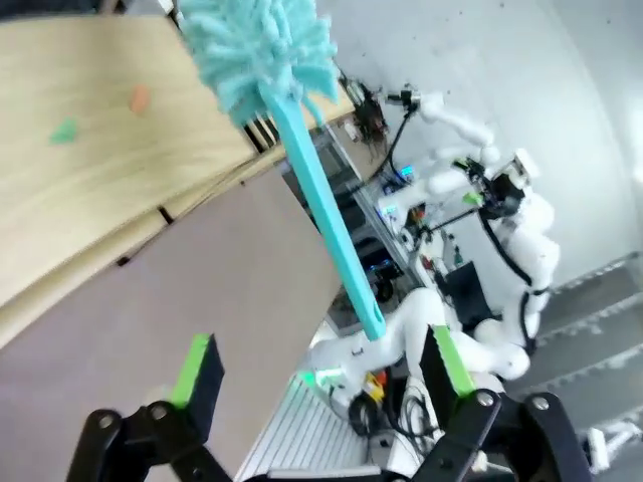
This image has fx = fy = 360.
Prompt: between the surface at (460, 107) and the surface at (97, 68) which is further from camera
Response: The surface at (460, 107).

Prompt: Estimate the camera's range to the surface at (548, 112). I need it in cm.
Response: 265.4 centimetres.

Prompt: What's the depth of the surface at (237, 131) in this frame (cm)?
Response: 34.1 centimetres.

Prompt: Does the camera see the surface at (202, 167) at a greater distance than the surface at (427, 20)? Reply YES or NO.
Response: NO.

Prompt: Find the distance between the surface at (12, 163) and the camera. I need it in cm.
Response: 14.8 centimetres.

